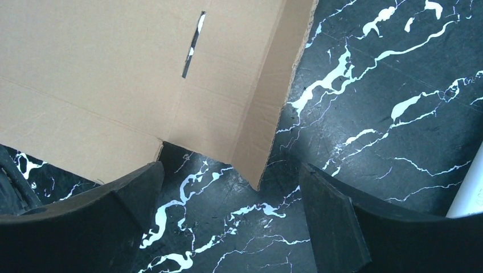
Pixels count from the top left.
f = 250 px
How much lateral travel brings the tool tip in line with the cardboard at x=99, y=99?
128 mm left

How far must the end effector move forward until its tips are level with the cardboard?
100 mm

